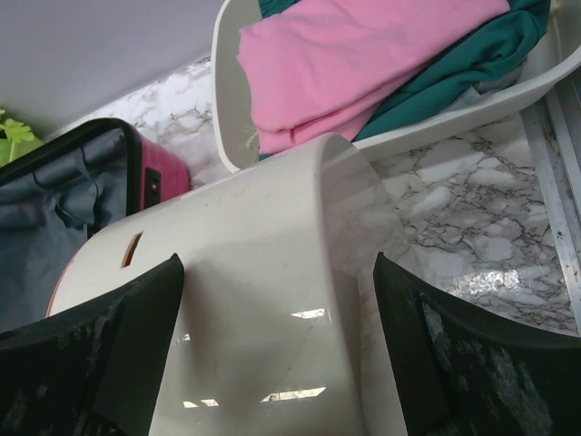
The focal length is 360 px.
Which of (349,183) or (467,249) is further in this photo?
(467,249)

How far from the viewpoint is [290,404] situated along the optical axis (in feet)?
0.377

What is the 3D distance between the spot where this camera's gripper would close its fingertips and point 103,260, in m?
0.101

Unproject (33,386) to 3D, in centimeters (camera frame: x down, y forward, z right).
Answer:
(3.0, 6.4, -4.7)

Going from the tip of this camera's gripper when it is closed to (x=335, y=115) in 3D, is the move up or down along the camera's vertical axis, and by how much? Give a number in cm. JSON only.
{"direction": "up", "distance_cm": 10.8}

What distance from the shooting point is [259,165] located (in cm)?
16.6

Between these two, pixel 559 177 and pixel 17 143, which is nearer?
pixel 559 177

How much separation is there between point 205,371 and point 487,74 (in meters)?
0.256

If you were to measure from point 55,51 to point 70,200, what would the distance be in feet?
0.768

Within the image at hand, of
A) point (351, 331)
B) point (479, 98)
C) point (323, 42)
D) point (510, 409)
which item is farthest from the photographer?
point (323, 42)

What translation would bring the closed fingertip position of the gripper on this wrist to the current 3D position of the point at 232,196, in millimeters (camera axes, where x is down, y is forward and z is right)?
(-30, 7, -20)

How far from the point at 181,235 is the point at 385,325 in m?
0.095

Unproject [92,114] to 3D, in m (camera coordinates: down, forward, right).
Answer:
(-0.210, 0.707, -0.402)

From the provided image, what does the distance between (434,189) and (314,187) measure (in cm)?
25.4

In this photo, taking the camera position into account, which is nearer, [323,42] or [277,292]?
[277,292]

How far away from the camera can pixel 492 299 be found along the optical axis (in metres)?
0.308

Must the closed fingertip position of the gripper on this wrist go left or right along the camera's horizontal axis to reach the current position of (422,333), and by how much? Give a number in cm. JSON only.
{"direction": "right", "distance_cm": 4.1}

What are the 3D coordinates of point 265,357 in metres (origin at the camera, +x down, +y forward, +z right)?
(0.047, 0.122, -0.009)

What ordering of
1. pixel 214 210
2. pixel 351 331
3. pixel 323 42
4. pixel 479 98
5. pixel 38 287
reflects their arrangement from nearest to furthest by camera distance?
1. pixel 351 331
2. pixel 214 210
3. pixel 479 98
4. pixel 323 42
5. pixel 38 287

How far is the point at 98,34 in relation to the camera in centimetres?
52.6

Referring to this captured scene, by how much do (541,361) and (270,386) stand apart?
0.089 meters

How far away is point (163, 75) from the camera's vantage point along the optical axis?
61.5cm

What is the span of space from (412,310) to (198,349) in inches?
3.19

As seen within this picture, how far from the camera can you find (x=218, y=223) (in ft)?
0.497

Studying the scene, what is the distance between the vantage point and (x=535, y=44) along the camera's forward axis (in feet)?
0.769

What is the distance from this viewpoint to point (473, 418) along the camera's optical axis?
2.80 inches

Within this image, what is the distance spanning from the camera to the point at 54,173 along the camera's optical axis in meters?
0.534
